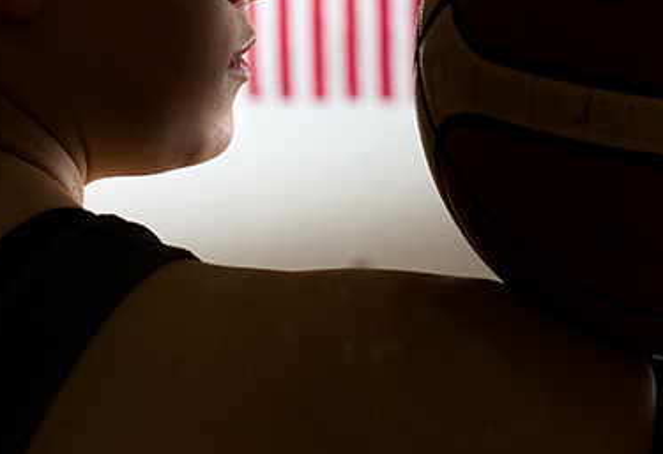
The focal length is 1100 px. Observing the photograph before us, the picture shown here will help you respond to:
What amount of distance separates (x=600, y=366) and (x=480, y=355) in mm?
79

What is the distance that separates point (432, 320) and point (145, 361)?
0.47 feet

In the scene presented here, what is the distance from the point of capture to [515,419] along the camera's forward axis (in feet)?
1.79

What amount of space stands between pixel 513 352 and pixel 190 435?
0.17 meters

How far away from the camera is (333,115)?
4.34 metres

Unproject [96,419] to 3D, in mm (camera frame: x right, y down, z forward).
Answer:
(-112, 91, 529)

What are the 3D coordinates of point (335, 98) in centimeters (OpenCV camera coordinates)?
(1, -51, 432)

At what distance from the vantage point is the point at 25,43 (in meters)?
0.65

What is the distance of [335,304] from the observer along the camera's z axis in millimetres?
556

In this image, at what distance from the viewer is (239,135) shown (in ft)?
14.2

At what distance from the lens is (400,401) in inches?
21.1

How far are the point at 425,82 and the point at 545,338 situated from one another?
0.20 m

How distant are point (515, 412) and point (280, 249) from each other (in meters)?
3.80

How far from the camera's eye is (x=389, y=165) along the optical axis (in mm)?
4377

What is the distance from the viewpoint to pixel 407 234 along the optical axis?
4.37 metres

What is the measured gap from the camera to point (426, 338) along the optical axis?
0.55 m

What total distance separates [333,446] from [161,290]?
113 millimetres

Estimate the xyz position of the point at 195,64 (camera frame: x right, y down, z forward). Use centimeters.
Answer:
(-8, -10, 68)
